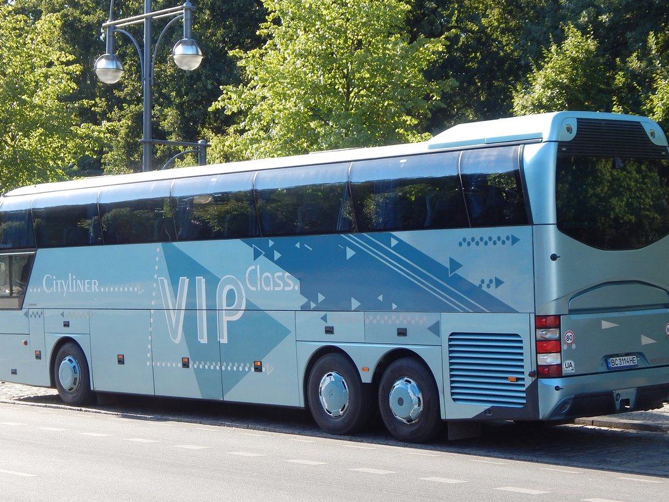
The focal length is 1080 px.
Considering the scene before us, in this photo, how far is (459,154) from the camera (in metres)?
13.2

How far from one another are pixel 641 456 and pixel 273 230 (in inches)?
235

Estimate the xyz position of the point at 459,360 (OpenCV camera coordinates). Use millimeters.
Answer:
(1513, 1322, 13036)

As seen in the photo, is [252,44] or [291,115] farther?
[252,44]

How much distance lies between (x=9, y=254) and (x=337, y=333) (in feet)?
28.0

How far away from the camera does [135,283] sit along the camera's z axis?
17.8m

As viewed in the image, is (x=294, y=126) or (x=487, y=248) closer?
(x=487, y=248)

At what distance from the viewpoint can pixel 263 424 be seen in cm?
1623

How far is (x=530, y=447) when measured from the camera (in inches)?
529

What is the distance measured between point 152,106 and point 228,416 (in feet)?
106

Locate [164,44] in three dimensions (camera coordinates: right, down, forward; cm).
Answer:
(-732, -890, 4670)

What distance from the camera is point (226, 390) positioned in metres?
16.4

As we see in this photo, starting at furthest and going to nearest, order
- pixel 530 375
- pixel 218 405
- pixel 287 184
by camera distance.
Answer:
pixel 218 405 > pixel 287 184 > pixel 530 375

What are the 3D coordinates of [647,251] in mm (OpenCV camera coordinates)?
(3796, 8, 13093)

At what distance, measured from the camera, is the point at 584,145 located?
1253 centimetres

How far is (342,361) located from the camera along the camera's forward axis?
575 inches

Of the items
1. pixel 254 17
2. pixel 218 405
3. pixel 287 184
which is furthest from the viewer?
pixel 254 17

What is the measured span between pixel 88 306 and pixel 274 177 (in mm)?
5073

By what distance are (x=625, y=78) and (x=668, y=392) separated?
48.6 ft

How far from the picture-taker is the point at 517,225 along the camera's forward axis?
1242 centimetres

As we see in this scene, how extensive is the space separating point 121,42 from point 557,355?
41884 mm

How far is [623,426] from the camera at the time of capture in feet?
47.8
